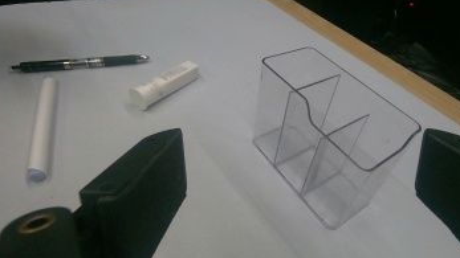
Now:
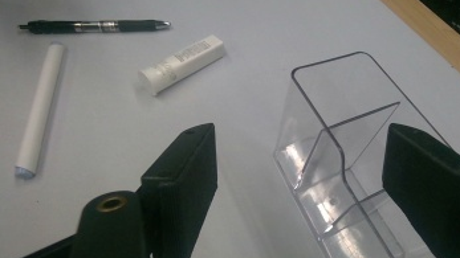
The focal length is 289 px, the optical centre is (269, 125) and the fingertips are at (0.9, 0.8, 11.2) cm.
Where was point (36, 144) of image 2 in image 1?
[44, 153]
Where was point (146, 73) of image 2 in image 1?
[138, 89]
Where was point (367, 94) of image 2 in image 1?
[318, 74]
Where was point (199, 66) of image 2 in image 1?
[180, 86]
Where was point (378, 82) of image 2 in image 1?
[324, 64]
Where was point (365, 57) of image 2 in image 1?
[312, 50]
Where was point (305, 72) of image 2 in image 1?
[272, 59]
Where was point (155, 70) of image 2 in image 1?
[145, 87]
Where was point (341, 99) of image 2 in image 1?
[300, 75]
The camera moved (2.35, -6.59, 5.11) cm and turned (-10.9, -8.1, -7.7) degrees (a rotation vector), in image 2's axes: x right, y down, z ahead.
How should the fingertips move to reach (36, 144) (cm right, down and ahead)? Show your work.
In image 1: (44, 153)
Lens distortion: small
Corrected for the turn = (44, 153) rotated by (10.9, 8.1, 7.7) degrees = (104, 73)
Parallax in y = 73 - 144 = -71 px
Pixels from centre = 73 - 125 = -52 px
Depth = (focal length * move down - pixels from centre * move ahead) / parallax = (289 * (-6.59) - (-52) * 5.11) / (-71) = (-1904.51 - (-265.72)) / (-71) = -1638.79 / (-71) = 23.1 cm
Right of the camera: about -18.9 cm
Down from the camera: about 1.6 cm
Offset = (right, down, depth) - fingertips = (-18.9, 1.6, 23.1) - (0.9, 0.8, 11.2) = (-19.8, 0.8, 11.9) cm
Would closing now pinch that exact spot? no
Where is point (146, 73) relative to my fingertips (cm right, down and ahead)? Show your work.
In image 1: (138, 89)
Lens distortion: small
Corrected for the turn = (138, 89) rotated by (10.9, 8.1, 7.7) degrees = (189, 20)
Parallax in y = 20 - 73 = -53 px
Pixels from centre = 20 - 125 = -105 px
Depth = (focal length * move down - pixels from centre * move ahead) / parallax = (289 * (-6.59) - (-105) * 5.11) / (-53) = (-1904.51 - (-536.55)) / (-53) = -1367.96 / (-53) = 25.8 cm
Right of the camera = (x - centre x) * depth / focal length = (146 - 269) * 25.8 / 289 = -11.0 cm
Down from the camera = (y - centre y) * depth / focal length = (73 - 125) * 25.8 / 289 = -4.6 cm
Offset = (right, down, depth) - fingertips = (-11.0, -4.6, 25.8) - (0.9, 0.8, 11.2) = (-11.9, -5.4, 14.6) cm
Would closing now pinch that exact spot? no
